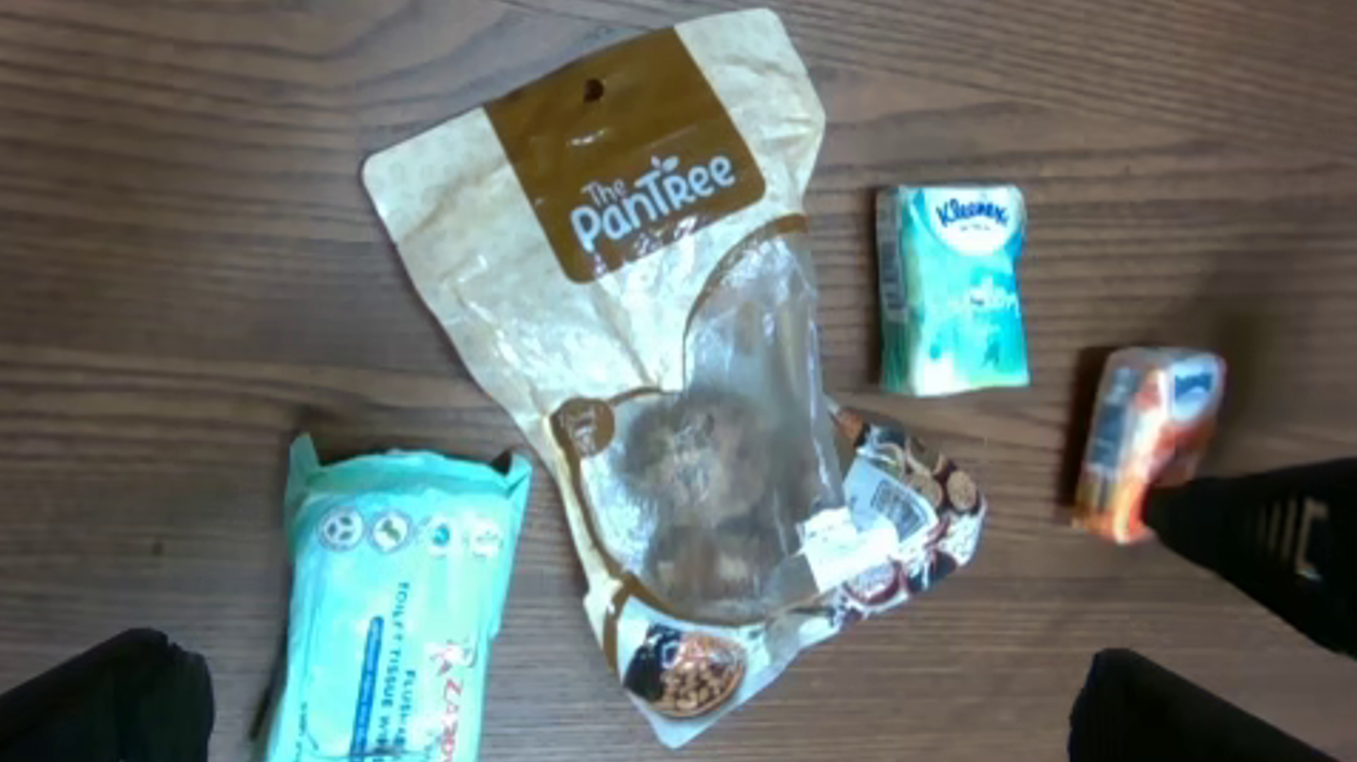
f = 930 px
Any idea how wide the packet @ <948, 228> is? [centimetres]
Around 4.8 centimetres.
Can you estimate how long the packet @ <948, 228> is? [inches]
Around 2.9 inches.
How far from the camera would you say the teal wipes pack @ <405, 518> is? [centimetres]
Around 29.4 centimetres.
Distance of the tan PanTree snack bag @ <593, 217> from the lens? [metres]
Around 0.285 metres.
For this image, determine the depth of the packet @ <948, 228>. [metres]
Around 0.323 metres.
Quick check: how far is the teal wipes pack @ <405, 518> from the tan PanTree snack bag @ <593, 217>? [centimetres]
Around 11.2 centimetres.
